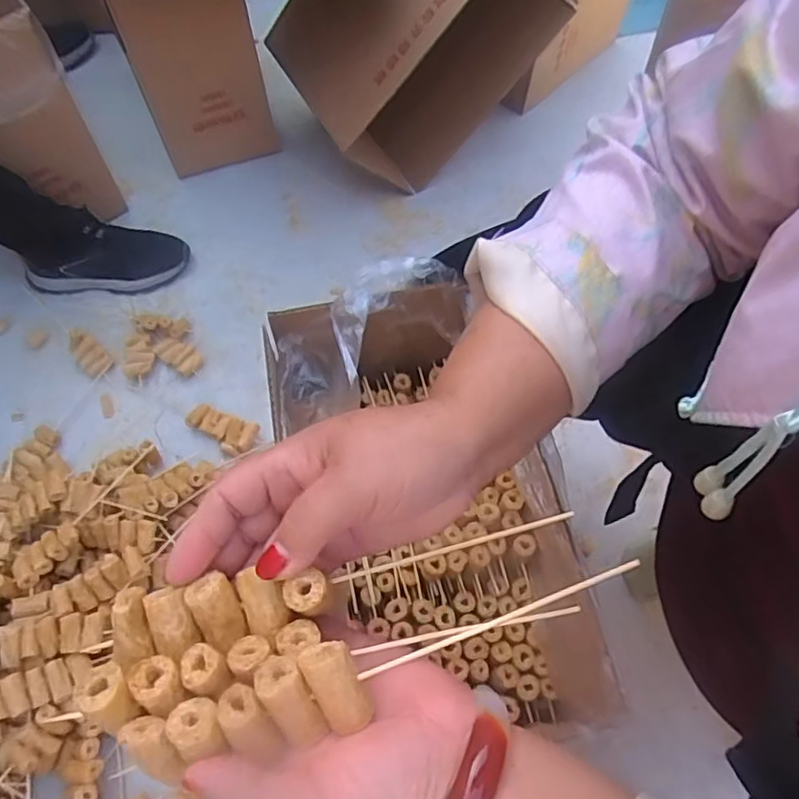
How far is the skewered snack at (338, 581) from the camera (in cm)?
26.6
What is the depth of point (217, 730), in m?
0.232
